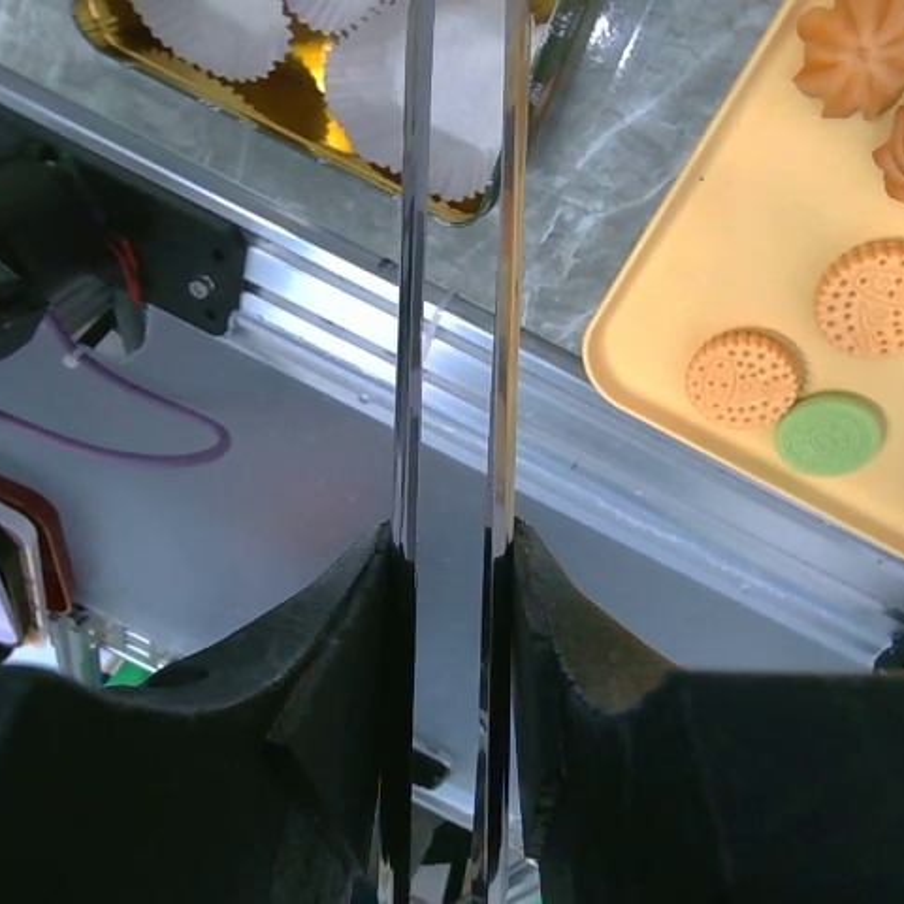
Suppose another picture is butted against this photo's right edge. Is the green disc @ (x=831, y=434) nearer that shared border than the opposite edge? yes
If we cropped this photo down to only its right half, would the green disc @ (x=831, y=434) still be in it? yes
